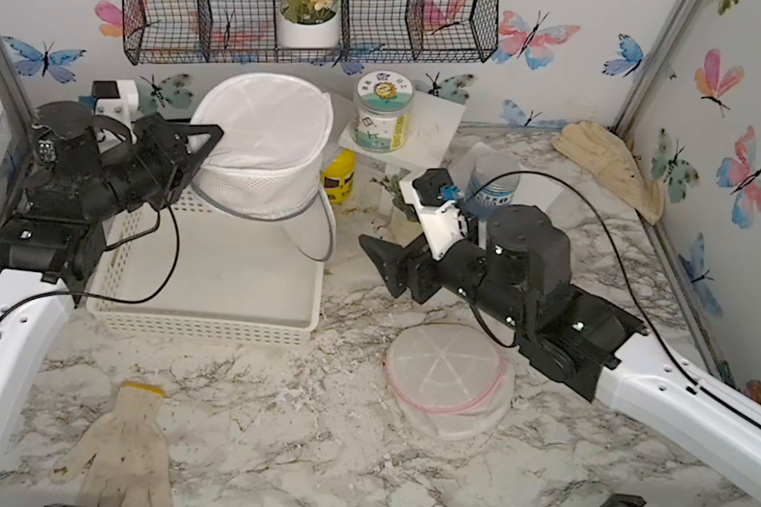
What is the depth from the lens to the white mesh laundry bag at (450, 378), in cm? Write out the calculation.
Actual size ≈ 17.9 cm
Edge pixels: (404, 332), (497, 424)
Size in the image = √((497 − 404)² + (424 − 332)²) = 131 px
Focal length ≈ 620 px
Depth = focal length × actual size ÷ size in the image = 620 × 17.9 ÷ 131 = 84.7 cm
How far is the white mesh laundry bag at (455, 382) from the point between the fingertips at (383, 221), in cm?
27.4
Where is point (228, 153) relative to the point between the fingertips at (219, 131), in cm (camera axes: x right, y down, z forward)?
1.1, 2.6, -1.0
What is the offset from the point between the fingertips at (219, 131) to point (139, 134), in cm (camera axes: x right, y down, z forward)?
-7.2, 1.1, -7.6
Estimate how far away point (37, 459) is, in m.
0.843
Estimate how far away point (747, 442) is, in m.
0.455
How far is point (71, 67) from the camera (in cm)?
115.9
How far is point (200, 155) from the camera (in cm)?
66.5
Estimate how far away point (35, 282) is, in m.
0.503
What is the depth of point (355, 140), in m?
0.900
